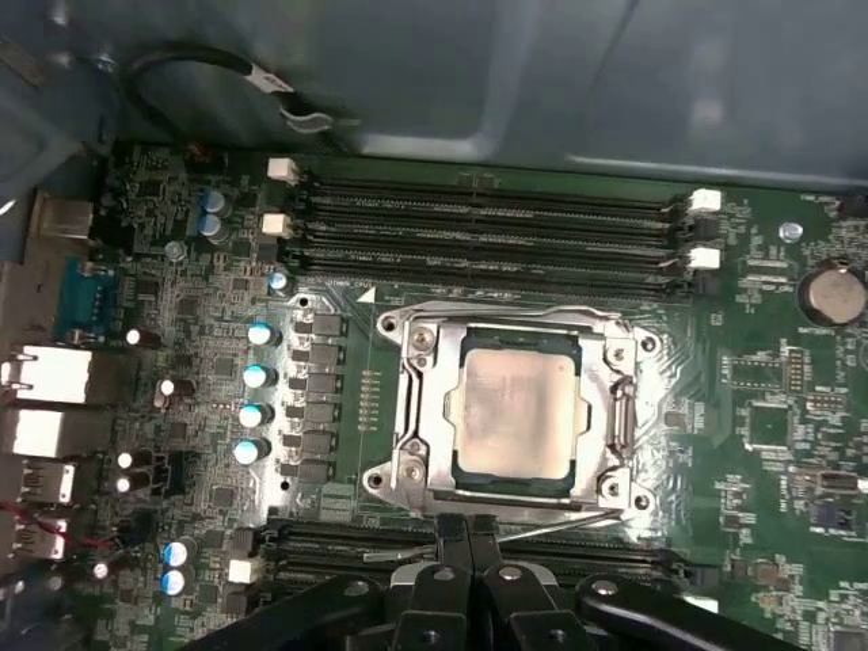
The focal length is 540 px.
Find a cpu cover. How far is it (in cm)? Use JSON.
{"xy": [441, 387], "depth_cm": 18.7}
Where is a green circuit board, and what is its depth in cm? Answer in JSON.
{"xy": [814, 449], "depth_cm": 19.1}
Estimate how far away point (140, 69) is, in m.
0.147
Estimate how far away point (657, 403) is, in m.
0.192
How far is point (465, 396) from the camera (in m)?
0.186
